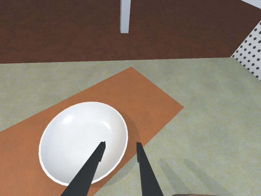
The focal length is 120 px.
| the spot at pixel (26,22) vs the bowl located at (81,140) nearer | the bowl located at (81,140) |
| camera proximity the spot at pixel (192,33) vs the spot at pixel (166,186) | the spot at pixel (166,186) |
| range the spot at pixel (192,33) to the bowl located at (81,140) | 243.1 centimeters |
| the spot at pixel (41,192) observed depth | 19.4 centimeters |
| depth order the spot at pixel (148,88) vs the spot at pixel (207,47) - farther | the spot at pixel (207,47) |
